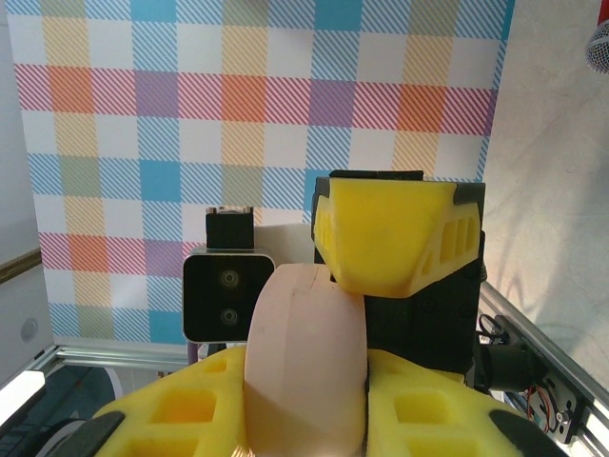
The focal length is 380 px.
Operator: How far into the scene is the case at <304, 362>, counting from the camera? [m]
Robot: 0.077m, roughly.
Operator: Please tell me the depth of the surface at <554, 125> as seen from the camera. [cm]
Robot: 50.0cm.
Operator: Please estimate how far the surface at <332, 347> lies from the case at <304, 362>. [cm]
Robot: approx 0.7cm
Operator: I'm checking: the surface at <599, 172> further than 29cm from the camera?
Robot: yes
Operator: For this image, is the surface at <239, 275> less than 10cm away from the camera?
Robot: no
